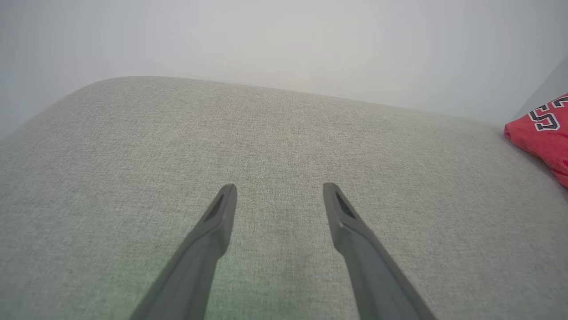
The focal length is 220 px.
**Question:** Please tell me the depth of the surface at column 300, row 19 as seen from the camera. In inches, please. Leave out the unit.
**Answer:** 17.5

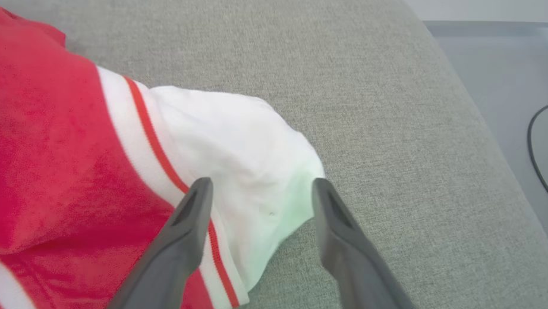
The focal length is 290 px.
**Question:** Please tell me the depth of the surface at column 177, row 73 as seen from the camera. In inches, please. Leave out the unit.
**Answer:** 7.6

